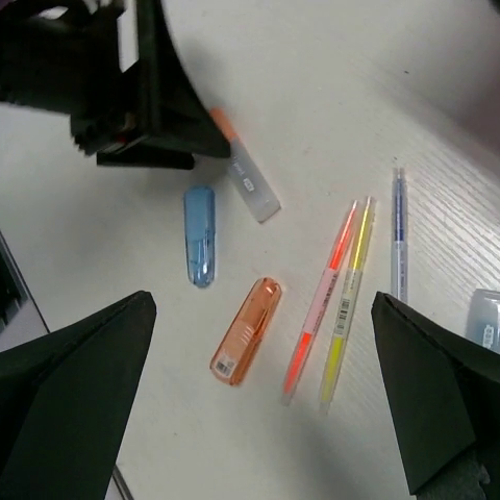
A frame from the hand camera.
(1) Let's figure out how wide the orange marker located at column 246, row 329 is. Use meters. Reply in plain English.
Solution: Side to side, the width of the orange marker located at column 246, row 329 is about 0.027 m.
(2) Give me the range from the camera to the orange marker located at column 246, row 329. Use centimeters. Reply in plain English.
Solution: The distance between the lens and the orange marker located at column 246, row 329 is 30.5 cm.
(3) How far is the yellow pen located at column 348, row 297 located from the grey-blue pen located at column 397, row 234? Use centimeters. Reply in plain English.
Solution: The yellow pen located at column 348, row 297 and the grey-blue pen located at column 397, row 234 sit about 5.4 cm from each other.
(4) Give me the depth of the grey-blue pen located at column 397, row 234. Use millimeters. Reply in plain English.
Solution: The camera sees the grey-blue pen located at column 397, row 234 at a depth of 275 mm.
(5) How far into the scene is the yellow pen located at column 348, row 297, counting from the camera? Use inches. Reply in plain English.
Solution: In this image, the depth of the yellow pen located at column 348, row 297 is roughly 11.0 in.
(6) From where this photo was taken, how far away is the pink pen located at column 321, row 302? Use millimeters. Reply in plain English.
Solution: The pink pen located at column 321, row 302 has a depth from the camera of 289 mm.
